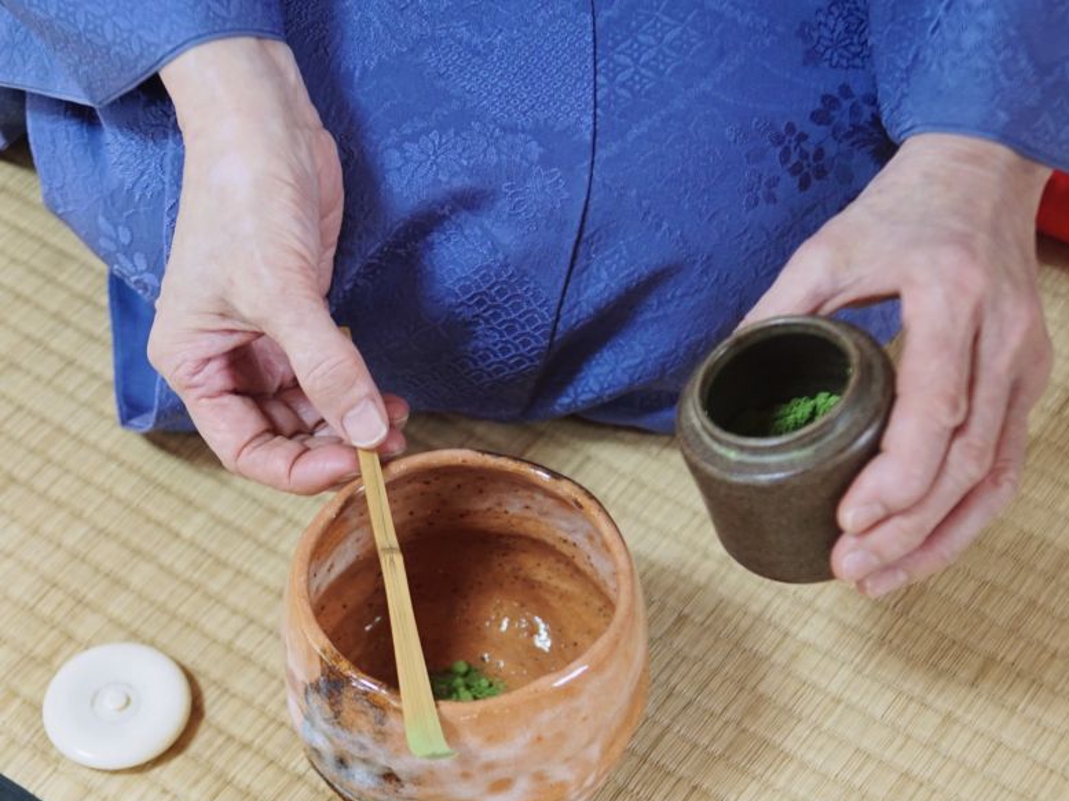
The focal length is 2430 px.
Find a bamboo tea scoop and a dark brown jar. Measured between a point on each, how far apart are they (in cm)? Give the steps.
Bamboo tea scoop: at (399, 620), depth ~ 79.6 cm
Dark brown jar: at (795, 464), depth ~ 73.5 cm
Gap in the image plane ~ 13.5 cm
Depth gap = 79.6 - 73.5 = 6.1 cm
Distance = sqrt(gap in the image plane**2 + depth gap**2) = sqrt(13.5**2 + 6.1**2) = 14.8 cm
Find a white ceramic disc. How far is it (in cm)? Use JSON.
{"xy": [116, 706], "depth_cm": 89.0}
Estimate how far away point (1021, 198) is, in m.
0.832
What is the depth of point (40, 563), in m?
0.944
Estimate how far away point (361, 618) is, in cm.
87.8
